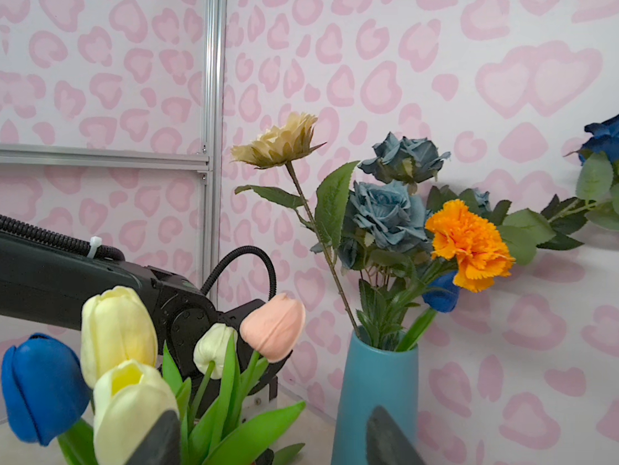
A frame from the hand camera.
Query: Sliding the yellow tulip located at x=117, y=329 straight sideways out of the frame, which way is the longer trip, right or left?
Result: right
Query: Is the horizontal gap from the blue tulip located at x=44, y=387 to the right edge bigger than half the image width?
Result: yes
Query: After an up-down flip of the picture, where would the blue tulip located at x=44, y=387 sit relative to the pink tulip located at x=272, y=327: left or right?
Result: left
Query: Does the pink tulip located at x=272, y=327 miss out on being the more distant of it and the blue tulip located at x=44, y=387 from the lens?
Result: no
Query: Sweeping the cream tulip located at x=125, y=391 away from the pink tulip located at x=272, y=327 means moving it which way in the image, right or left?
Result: left
